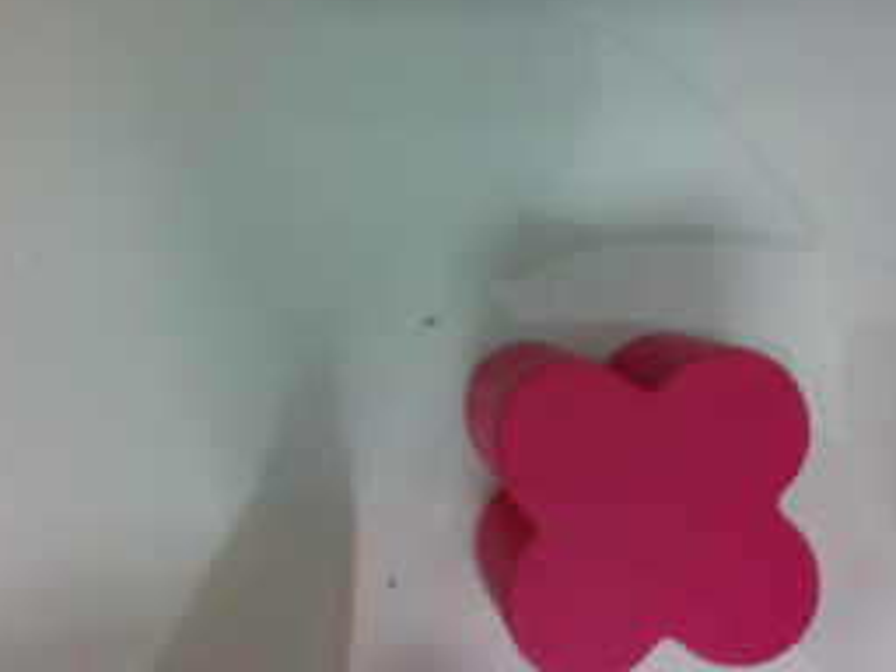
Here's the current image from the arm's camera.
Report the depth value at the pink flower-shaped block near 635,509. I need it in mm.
Its depth is about 125 millimetres.
